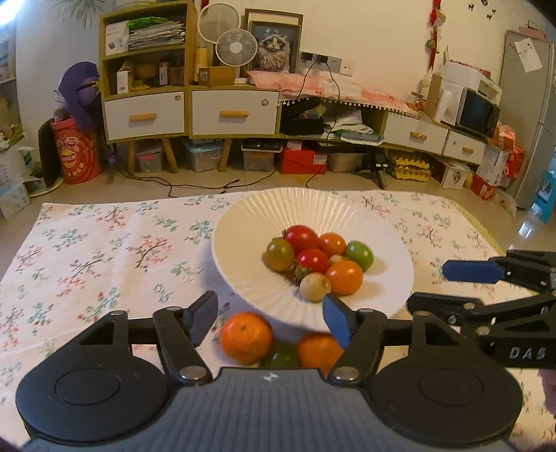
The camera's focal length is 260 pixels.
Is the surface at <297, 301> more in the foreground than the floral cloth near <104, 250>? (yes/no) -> Yes.
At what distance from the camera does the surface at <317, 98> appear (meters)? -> 1.00 m.
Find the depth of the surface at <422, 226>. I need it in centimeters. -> 37 cm.
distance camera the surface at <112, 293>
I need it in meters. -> 0.23 m.
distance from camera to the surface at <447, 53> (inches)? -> 42 in.
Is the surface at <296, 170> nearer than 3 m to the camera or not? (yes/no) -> Yes.
